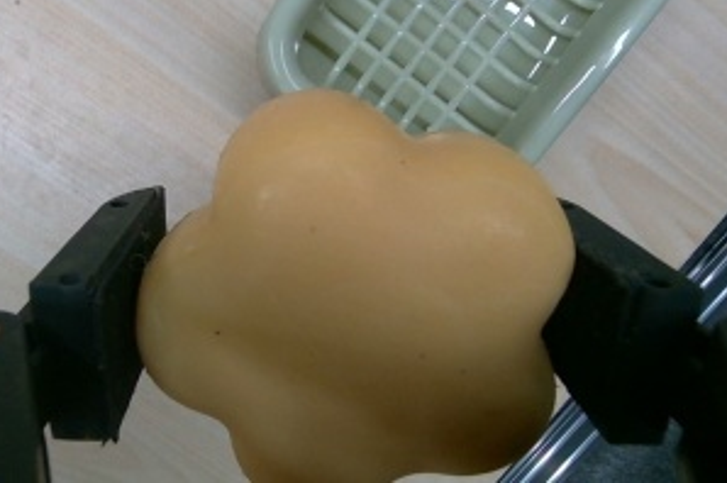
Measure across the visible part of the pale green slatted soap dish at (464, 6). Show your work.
Actual span ≈ 11.0 cm
Opposite edges: (262, 29), (642, 29)
Span in the image = 642 − 262 = 380 px
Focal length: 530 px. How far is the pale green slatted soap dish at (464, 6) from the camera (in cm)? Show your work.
Distance from the camera = focal length × actual span / span in the image = 530 × 11.0 / 380 = 15.3 cm
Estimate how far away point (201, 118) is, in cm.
17.7
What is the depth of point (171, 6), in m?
0.170
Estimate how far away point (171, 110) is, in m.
0.176
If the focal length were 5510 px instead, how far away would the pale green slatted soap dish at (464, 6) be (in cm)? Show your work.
Distance from the camera = focal length × actual span / span in the image = 5510 × 11.0 / 380 = 159.5 cm
